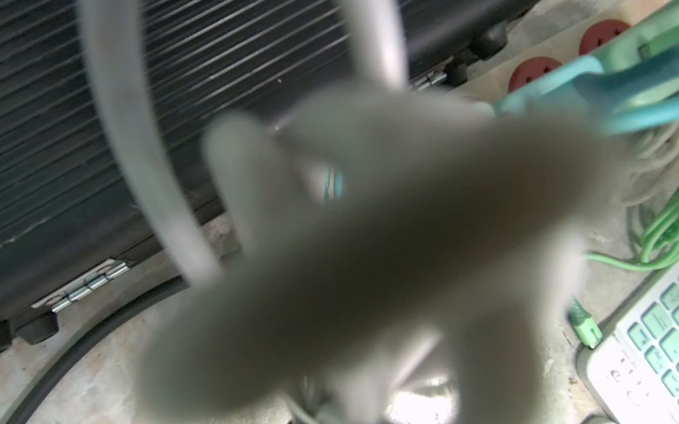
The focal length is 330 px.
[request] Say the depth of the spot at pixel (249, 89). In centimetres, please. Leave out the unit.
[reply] 11.8
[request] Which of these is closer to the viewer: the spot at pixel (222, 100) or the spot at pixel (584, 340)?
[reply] spot at pixel (222, 100)
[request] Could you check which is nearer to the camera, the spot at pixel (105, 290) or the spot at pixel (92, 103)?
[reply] spot at pixel (92, 103)
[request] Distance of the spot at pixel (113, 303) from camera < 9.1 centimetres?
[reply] no
